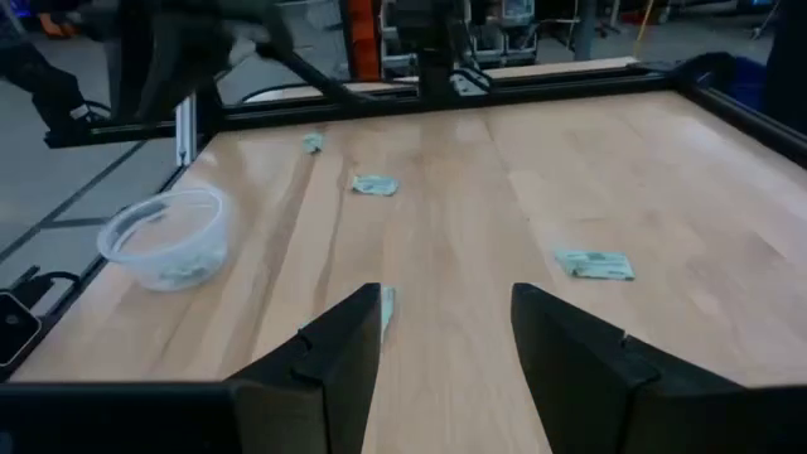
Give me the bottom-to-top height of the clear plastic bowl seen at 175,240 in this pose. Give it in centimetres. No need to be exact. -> Its top is 5 cm up.
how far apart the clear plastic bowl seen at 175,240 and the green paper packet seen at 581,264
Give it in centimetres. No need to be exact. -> Somewhere around 39 cm.
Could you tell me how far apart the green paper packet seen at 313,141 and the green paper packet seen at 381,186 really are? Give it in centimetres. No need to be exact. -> About 17 cm, straight-line.
